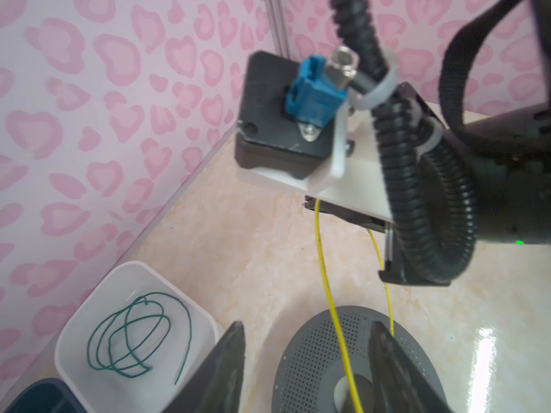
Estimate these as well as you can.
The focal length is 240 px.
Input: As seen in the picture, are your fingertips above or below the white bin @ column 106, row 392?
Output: above
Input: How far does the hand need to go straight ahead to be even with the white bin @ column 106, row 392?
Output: 5.4 inches
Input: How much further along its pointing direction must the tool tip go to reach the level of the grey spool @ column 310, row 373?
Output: 4.6 inches
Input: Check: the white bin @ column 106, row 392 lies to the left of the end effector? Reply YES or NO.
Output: YES
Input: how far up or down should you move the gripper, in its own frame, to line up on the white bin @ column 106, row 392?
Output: down 12.0 inches
